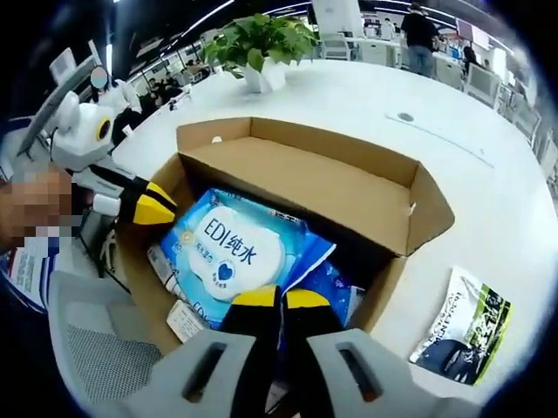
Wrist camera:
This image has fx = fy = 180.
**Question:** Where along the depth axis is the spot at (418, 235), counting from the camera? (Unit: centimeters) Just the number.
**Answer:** 9.3

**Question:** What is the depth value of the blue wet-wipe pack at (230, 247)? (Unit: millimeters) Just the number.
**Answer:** 150

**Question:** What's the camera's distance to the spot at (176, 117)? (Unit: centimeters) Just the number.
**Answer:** 70.3

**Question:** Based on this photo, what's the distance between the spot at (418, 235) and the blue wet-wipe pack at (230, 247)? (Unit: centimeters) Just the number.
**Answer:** 14.4

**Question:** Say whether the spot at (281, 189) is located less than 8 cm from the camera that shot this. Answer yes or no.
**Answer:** No.

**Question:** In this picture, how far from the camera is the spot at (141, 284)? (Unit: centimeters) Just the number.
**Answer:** 14.4

